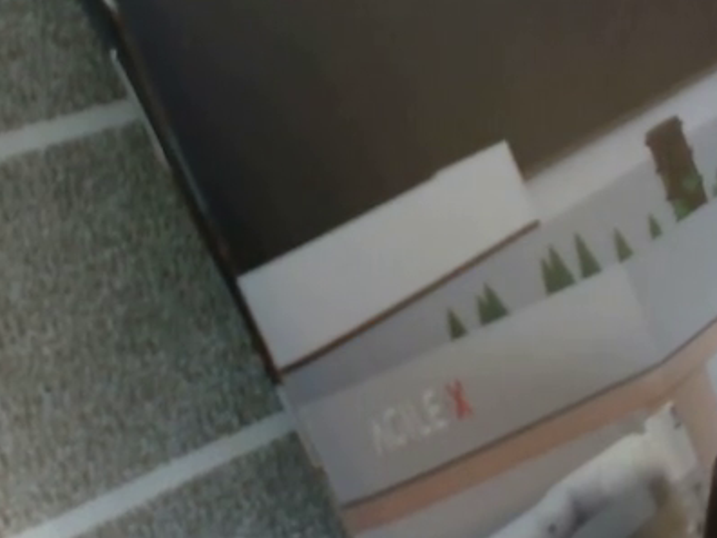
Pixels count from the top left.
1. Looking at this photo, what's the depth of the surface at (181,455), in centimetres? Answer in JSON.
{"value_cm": 11.7}
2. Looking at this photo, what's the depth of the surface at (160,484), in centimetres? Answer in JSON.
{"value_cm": 11.5}
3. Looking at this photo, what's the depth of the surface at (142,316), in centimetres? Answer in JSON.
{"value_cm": 11.6}
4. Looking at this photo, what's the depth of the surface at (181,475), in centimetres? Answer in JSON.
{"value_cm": 11.6}
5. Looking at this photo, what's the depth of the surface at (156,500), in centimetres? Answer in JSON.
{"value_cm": 11.5}
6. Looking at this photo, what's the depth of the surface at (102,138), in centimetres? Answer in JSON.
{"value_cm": 11.7}
